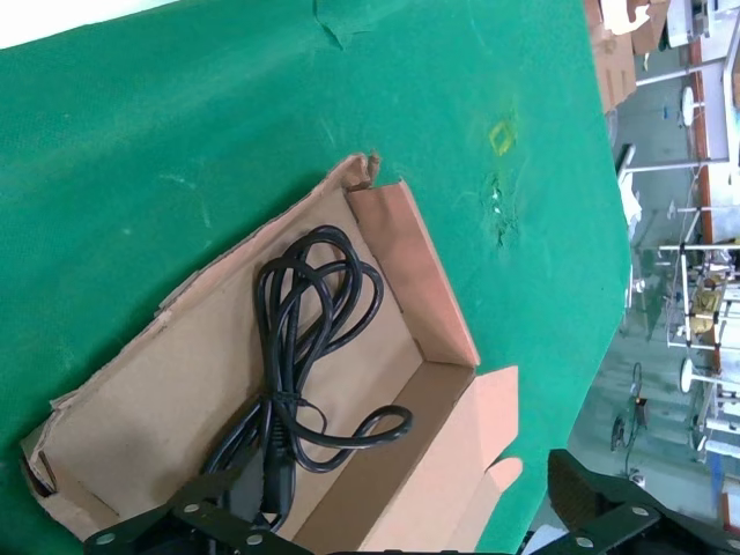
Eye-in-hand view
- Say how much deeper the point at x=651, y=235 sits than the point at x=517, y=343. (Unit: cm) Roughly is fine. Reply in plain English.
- 329 centimetres farther.
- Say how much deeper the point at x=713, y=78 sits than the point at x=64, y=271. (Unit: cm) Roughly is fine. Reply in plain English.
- 309 centimetres farther.
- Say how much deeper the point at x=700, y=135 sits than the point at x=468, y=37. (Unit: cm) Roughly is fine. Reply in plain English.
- 309 centimetres farther.
